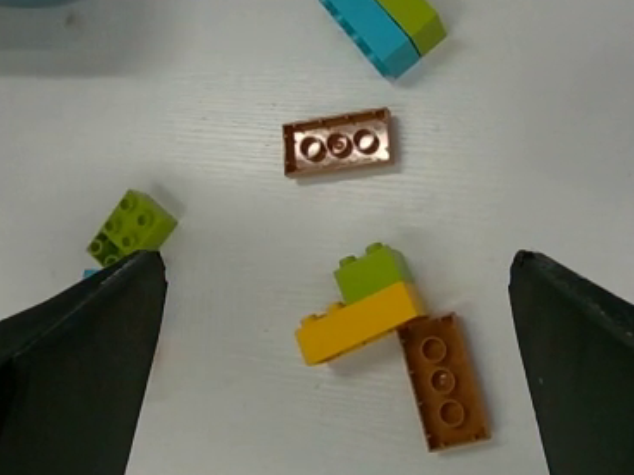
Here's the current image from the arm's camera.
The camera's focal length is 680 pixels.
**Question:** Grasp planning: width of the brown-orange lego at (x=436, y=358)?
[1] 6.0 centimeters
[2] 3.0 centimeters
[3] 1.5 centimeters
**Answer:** [2]

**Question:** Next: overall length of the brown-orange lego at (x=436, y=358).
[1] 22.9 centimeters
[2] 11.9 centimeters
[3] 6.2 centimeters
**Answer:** [3]

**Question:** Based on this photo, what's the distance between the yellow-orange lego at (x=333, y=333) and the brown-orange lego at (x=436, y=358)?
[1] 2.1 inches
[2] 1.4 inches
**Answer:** [1]

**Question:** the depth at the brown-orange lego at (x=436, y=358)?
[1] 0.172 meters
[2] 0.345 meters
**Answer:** [2]

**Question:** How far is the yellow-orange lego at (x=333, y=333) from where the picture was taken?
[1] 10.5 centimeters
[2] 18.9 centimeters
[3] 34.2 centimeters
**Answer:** [3]

